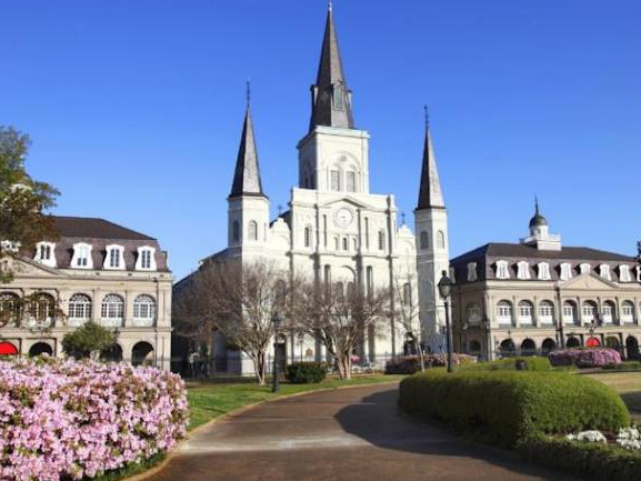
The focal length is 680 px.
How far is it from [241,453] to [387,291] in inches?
1550

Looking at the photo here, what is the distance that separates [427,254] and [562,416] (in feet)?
184

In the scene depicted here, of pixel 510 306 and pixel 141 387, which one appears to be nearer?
pixel 141 387

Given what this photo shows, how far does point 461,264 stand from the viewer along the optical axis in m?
74.7

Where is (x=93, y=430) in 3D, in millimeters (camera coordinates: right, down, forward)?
(-3321, 2789, 10125)

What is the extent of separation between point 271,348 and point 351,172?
20.5m

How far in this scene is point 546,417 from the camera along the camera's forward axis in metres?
12.2

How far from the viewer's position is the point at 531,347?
230 ft

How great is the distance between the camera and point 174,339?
243 feet

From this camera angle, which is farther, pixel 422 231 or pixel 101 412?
pixel 422 231

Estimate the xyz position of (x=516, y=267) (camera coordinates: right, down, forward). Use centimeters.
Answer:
(2082, 284, 7147)

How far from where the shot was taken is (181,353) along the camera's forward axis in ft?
241

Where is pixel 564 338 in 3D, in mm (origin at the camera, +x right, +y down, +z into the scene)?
(25756, 10305, 70515)

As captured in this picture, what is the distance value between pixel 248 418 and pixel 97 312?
3844cm

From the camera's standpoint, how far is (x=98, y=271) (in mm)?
55521

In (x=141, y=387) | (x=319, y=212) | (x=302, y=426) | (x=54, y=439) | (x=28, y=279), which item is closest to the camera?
(x=54, y=439)

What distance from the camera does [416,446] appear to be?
1355 cm

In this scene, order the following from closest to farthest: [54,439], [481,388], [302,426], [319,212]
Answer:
[54,439] < [481,388] < [302,426] < [319,212]

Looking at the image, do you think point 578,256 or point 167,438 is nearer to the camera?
point 167,438

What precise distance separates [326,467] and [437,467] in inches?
73.3

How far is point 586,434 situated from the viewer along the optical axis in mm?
11225

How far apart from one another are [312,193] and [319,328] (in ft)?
79.4

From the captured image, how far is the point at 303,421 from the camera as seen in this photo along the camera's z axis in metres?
18.5
